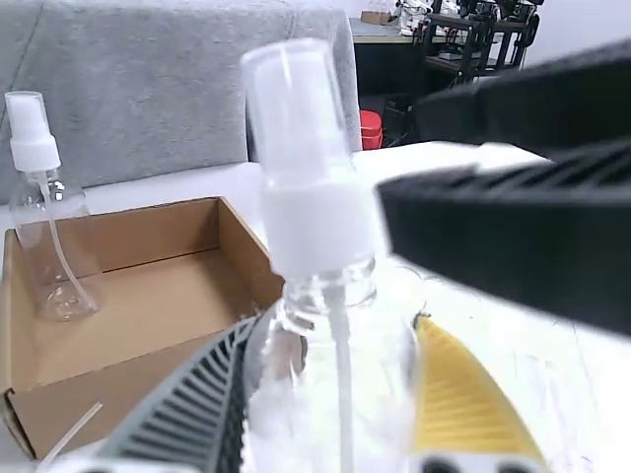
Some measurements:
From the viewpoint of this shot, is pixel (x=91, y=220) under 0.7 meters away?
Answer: Yes
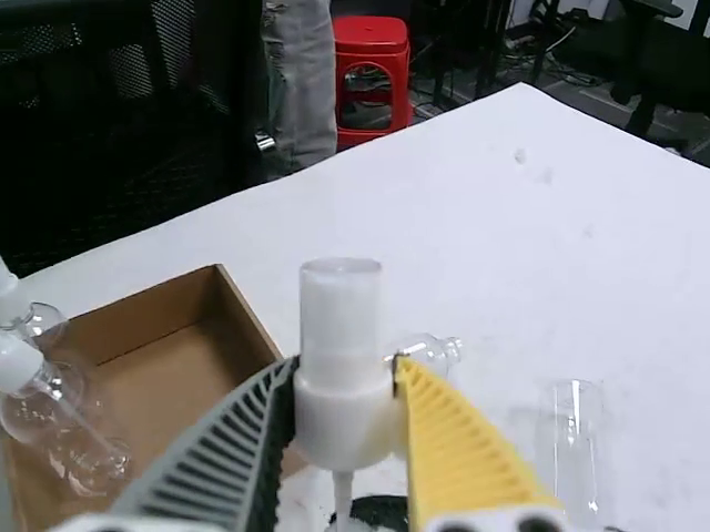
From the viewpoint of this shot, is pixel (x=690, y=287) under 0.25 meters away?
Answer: No
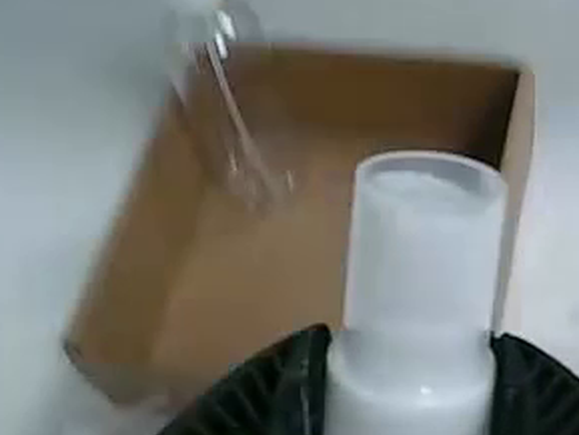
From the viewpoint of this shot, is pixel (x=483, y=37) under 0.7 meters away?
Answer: Yes
